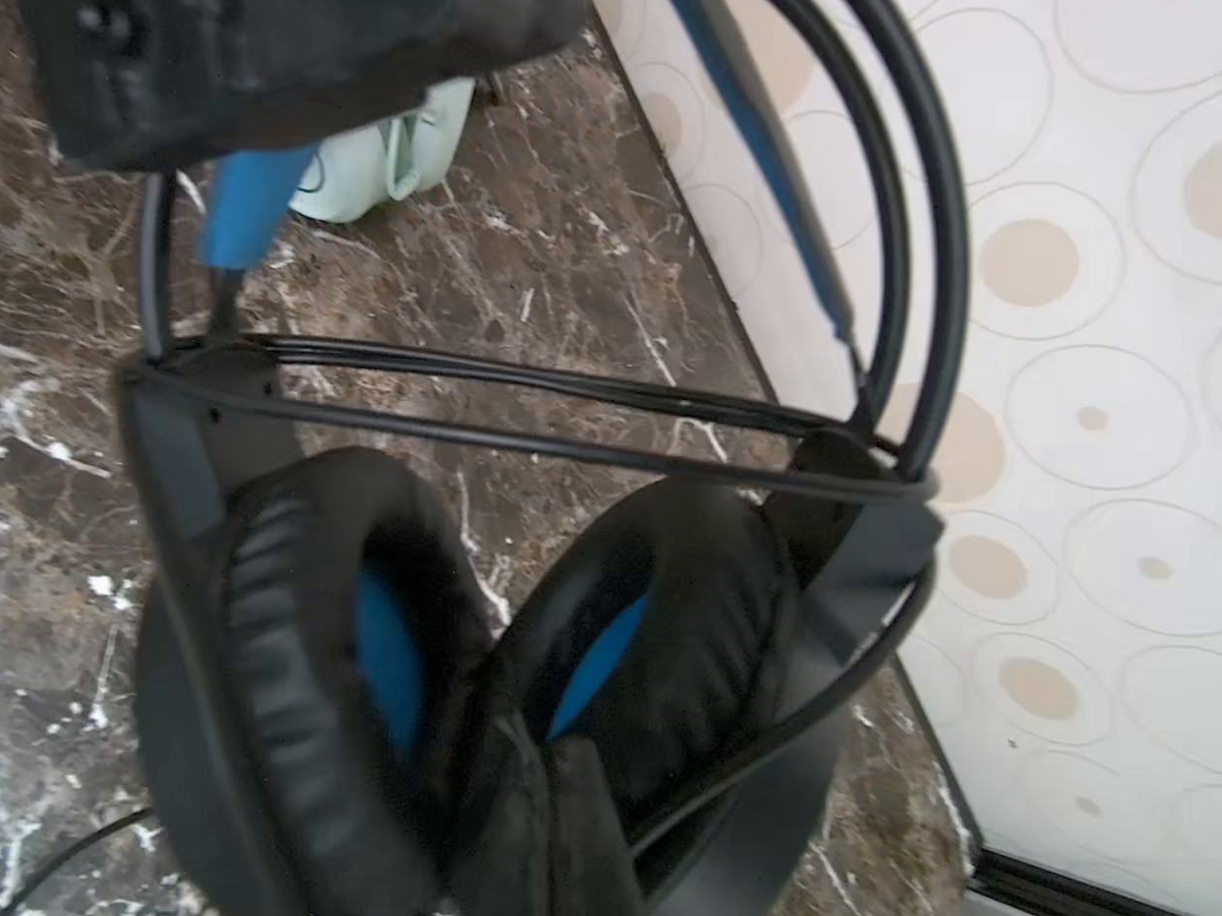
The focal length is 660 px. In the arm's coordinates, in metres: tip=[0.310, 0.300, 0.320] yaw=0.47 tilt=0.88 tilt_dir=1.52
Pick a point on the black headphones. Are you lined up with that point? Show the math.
Black headphones: pixel (314, 635)
Spot straight below the gripper: (244, 644)
Gap right in the picture ≈ -0.022 m, ignoring height (the point only appears right of the landing spot because of the viewpoint)
Gap up in the picture ≈ 0.017 m
Picture right, in the arm's axes = (cos(yaw), sin(yaw)) = (cos(0.47), sin(0.47)) = (0.892, 0.453)
Picture up, in the arm's axes = (-sin(yaw), cos(yaw)) = (-0.453, 0.892)
Move = gap right × picture right + gap up × picture up = -0.022 × (0.892, 0.453) + 0.017 × (-0.453, 0.892) = (-0.027, 0.005) m
Goal = tip + move = (0.310, 0.300) + (-0.027, 0.005) = (0.283, 0.305) m
Distance to move = √((-0.027)² + 0.005²) = 0.027 m
Lined up (within 0.02 m)? 0.027 ≥ 0.02, so no
